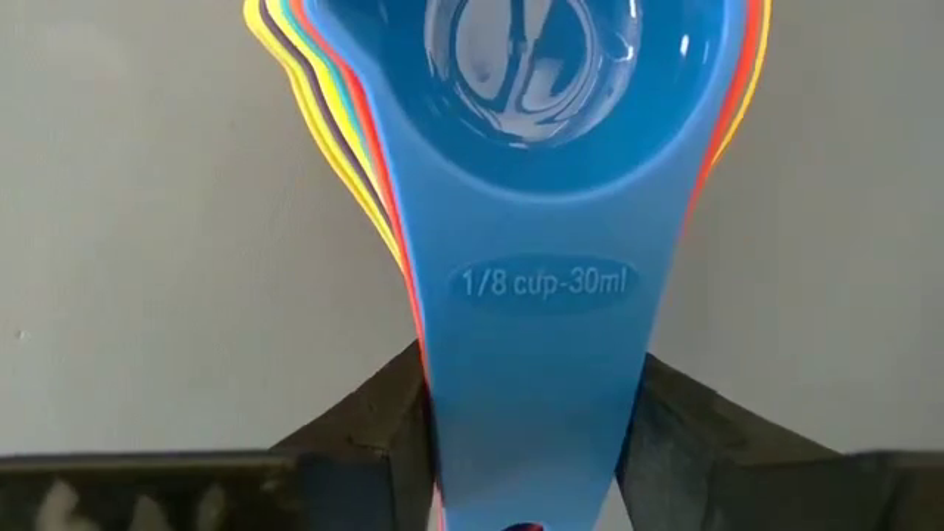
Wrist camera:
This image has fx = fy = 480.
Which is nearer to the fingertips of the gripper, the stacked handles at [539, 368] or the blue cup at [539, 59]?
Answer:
The stacked handles.
